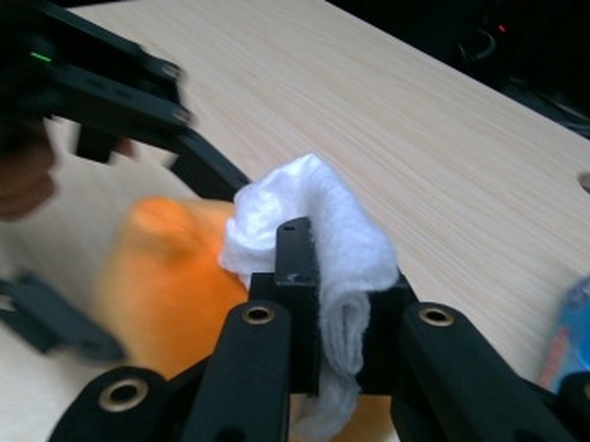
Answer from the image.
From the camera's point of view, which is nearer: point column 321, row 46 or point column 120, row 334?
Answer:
point column 120, row 334
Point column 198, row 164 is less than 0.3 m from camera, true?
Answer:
Yes.
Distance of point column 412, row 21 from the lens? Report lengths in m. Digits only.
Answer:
1.466
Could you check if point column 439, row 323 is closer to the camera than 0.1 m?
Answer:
Yes.
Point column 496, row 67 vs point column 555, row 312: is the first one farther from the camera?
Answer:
Yes.
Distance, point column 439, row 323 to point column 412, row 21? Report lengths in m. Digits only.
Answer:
1.634
